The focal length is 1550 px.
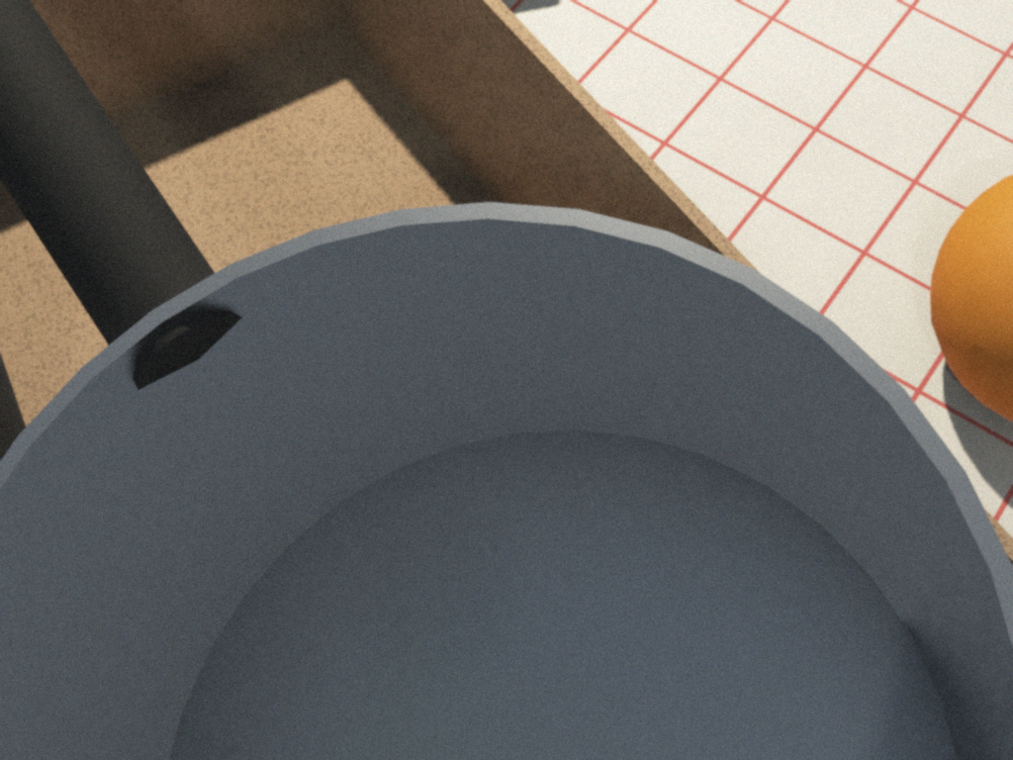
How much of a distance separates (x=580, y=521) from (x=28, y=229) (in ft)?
0.750

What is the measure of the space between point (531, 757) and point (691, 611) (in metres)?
0.043

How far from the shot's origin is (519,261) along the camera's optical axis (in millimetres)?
260

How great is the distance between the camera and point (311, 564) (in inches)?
13.03

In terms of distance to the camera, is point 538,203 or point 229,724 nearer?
point 229,724

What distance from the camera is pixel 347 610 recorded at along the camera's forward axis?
0.325 metres

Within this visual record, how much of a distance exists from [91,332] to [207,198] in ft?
0.194

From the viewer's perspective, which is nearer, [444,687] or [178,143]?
[444,687]

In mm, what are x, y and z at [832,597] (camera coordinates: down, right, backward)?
(43, 64, -305)

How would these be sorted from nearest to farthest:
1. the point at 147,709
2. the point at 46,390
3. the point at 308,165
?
1. the point at 147,709
2. the point at 46,390
3. the point at 308,165

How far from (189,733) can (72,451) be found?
0.289 ft

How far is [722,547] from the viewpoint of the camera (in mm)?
314

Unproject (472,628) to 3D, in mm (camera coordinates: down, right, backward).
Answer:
(51, -7, -318)

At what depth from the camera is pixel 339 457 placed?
319 millimetres

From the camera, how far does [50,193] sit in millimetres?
263

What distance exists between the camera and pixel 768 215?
501mm

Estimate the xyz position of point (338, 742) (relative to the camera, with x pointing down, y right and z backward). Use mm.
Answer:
(74, -34, -315)

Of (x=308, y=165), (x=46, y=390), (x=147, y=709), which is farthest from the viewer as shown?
(x=308, y=165)

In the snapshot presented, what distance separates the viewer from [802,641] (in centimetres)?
30.3

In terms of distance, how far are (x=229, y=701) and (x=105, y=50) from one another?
23.2cm

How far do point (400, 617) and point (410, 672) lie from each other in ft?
0.039

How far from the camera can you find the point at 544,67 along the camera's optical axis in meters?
0.423

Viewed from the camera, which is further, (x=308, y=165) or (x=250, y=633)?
(x=308, y=165)
